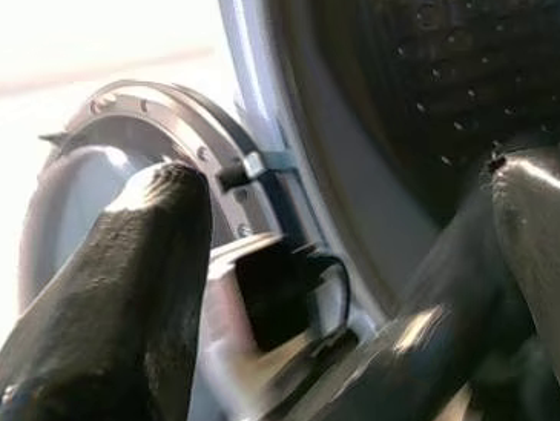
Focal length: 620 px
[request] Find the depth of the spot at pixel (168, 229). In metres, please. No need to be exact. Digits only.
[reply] 0.08
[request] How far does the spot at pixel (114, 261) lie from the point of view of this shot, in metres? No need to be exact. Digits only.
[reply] 0.07
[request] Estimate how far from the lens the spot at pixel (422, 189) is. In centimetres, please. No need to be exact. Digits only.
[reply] 48
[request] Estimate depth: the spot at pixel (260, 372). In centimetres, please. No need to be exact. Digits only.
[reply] 23
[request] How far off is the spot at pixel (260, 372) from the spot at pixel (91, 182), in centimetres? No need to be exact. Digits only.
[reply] 36
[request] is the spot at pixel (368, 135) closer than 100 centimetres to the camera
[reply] Yes.
